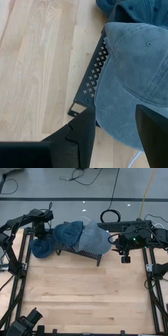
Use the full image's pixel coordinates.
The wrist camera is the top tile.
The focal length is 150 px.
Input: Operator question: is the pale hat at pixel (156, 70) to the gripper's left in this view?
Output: no
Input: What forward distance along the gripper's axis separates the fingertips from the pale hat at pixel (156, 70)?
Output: about 0.117 metres
